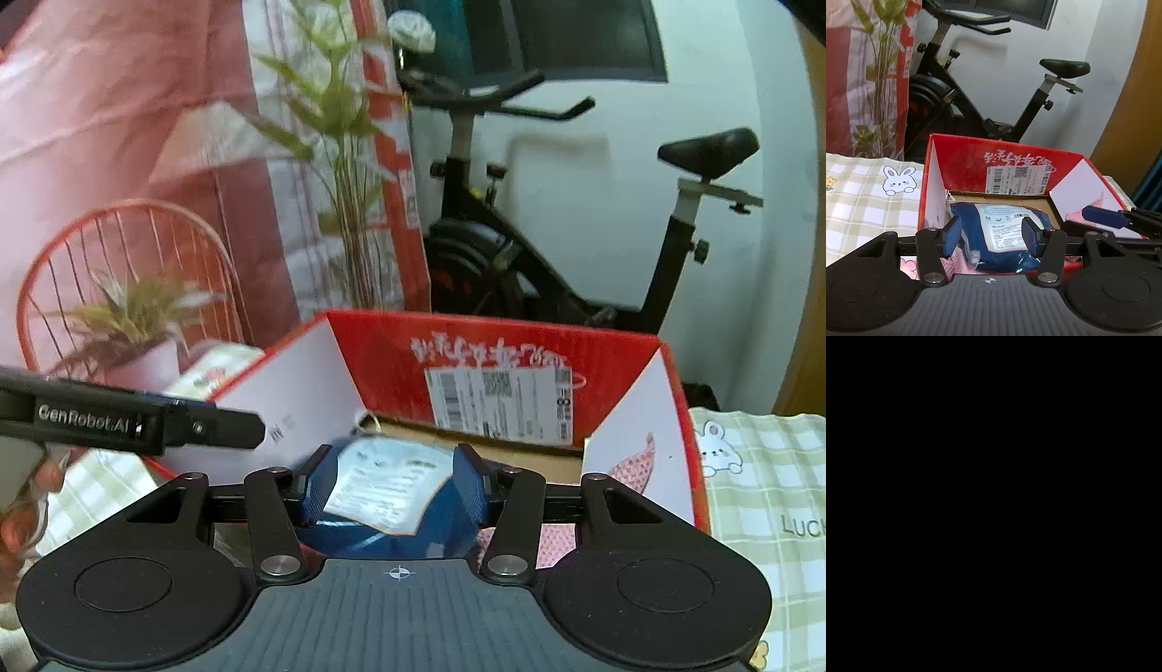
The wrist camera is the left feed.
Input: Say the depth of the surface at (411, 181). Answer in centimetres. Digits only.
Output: 89.6
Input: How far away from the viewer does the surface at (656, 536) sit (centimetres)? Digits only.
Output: 5.6
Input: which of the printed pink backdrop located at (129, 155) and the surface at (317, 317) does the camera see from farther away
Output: printed pink backdrop located at (129, 155)
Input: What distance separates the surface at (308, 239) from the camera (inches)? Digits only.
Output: 29.3
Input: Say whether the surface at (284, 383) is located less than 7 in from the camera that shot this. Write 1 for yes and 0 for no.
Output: 0
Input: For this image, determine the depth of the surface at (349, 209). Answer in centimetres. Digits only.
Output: 79.3
